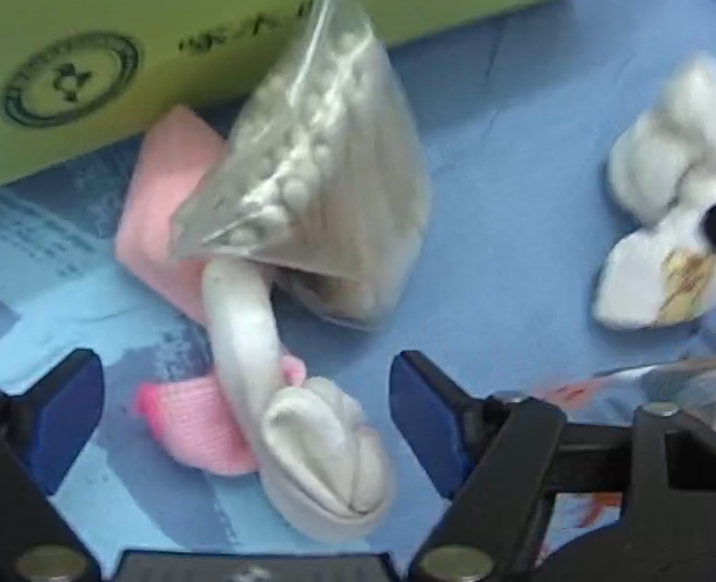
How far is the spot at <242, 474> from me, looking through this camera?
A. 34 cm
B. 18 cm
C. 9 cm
B

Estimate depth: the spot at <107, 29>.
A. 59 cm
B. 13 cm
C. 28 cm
B

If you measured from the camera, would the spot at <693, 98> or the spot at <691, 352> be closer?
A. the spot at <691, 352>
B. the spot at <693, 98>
B

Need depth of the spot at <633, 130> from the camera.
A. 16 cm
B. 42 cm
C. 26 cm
C

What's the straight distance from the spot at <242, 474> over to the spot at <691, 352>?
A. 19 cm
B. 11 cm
A

